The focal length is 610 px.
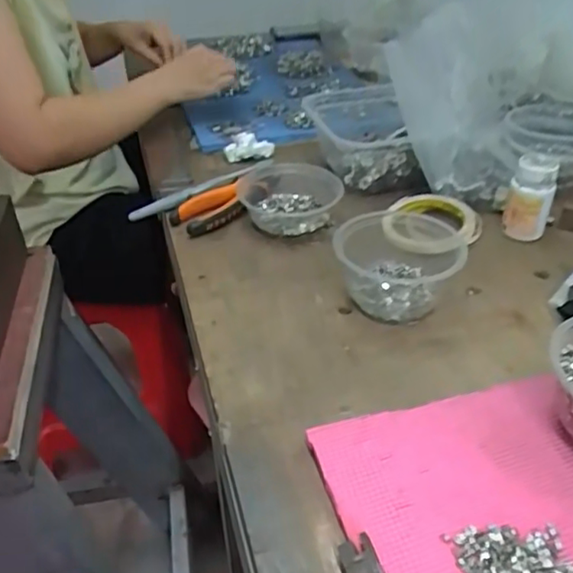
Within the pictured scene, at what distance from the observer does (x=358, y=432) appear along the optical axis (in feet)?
1.409

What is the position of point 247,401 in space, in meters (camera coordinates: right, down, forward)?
(-0.030, 0.090, 0.473)

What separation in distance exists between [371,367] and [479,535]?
164 mm

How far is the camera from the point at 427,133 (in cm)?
68.0

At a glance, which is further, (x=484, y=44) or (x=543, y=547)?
(x=484, y=44)

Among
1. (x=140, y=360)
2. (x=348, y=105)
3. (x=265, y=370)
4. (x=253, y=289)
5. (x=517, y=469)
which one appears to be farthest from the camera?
(x=140, y=360)

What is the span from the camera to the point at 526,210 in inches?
24.54

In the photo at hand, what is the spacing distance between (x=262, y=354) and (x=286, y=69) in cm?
68.5

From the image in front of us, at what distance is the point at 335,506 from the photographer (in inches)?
15.34

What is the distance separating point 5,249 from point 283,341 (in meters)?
0.309

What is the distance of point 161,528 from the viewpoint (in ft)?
3.806

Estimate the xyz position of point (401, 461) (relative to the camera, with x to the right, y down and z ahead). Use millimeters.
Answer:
(78, 119, 412)

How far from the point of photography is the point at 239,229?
0.671 m

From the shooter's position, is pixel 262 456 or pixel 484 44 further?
pixel 484 44

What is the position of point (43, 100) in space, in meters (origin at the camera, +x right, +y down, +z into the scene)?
(-0.305, -0.234, 0.762)

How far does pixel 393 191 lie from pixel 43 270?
0.415 meters

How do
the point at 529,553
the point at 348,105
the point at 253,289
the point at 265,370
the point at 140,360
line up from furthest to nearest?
the point at 140,360 → the point at 348,105 → the point at 253,289 → the point at 265,370 → the point at 529,553

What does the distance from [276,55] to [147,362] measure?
67.8 cm

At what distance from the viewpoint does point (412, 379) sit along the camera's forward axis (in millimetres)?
488

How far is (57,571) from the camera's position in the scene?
0.593 meters

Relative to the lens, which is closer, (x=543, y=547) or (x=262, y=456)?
(x=543, y=547)

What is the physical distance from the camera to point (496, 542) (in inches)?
14.28

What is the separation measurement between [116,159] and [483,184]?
602 mm
